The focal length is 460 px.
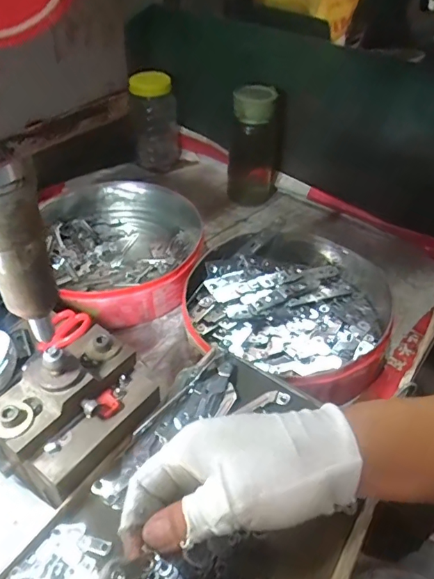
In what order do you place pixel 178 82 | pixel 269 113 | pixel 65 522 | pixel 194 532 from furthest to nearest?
1. pixel 178 82
2. pixel 269 113
3. pixel 65 522
4. pixel 194 532

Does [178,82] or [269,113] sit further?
[178,82]

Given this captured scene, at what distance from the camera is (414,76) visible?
1.821ft

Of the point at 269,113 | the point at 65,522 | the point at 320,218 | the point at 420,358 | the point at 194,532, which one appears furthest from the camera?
the point at 320,218

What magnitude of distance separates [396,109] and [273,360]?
40.4 centimetres

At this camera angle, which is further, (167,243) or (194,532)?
(167,243)

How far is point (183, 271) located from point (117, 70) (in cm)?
37.7

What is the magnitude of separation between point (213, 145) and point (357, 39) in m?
0.52

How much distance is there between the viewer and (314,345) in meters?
0.55

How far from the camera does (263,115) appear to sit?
0.68 meters

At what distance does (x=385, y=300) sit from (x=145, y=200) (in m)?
0.39

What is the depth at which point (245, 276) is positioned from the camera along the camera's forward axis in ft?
2.00

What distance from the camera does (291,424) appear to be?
0.26 metres

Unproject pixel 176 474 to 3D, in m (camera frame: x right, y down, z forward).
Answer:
(-0.023, 0.103, 0.258)

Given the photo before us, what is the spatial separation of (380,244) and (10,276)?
0.61 m

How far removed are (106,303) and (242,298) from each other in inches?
6.46

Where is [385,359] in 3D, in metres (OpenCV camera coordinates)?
(0.201, 0.083, 0.552)

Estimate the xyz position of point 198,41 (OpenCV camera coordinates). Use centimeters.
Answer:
(-3.3, -44.0, 82.4)

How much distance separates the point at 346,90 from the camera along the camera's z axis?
682 mm

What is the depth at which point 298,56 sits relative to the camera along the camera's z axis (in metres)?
0.68

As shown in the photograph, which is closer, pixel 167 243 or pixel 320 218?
pixel 167 243

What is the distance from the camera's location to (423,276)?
2.217ft

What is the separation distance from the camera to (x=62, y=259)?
0.65 meters
